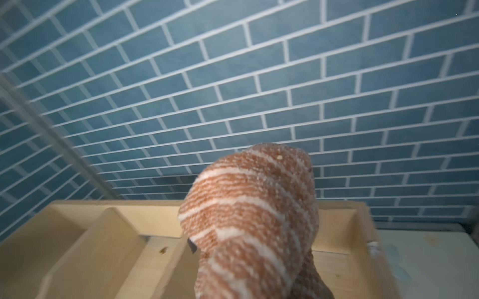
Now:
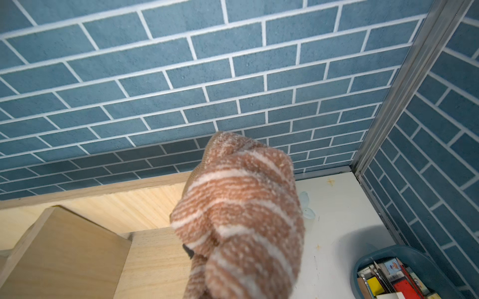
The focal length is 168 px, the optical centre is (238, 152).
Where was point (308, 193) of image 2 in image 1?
[397, 248]
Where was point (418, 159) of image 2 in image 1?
out of view
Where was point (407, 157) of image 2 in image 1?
out of view
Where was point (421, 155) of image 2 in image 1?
out of view
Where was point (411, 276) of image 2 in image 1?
out of view
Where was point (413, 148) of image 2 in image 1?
out of view
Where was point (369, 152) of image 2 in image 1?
out of view
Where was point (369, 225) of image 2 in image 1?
out of view
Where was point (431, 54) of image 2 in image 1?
out of view
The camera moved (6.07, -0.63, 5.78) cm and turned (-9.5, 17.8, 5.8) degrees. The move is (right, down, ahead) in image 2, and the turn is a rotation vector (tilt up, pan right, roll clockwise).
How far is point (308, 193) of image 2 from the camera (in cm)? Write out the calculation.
In image 1: (397, 248)
Lens distortion: small, but non-square pixels can throw off triangulation
Estimated depth: about 53.1 cm
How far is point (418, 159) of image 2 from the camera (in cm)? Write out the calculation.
In image 1: out of view, so can't triangulate
Estimated depth: about 38.6 cm
